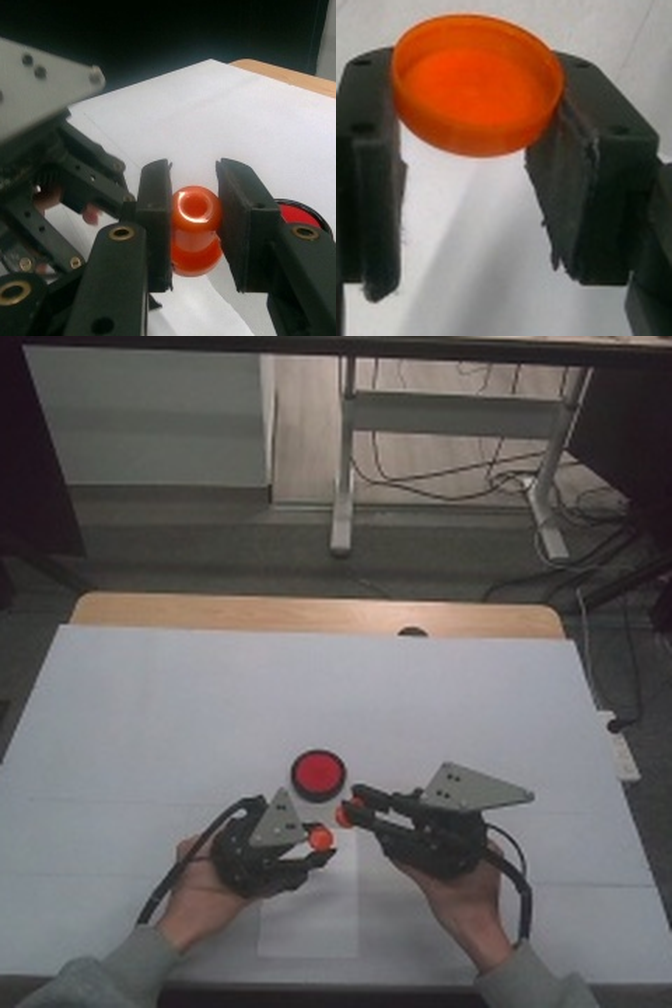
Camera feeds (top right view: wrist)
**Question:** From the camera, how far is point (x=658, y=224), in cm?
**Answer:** 8 centimeters

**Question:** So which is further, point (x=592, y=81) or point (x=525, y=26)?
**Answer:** Point (x=525, y=26)

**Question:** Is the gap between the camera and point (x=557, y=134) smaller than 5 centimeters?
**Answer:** Nope

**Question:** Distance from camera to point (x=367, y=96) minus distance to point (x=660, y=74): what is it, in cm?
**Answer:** -9 centimeters

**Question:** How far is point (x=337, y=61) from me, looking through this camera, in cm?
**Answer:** 17 centimeters

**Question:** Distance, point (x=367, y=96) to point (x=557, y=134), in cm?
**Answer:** 3 centimeters

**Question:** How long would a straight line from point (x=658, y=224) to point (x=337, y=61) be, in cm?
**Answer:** 12 centimeters

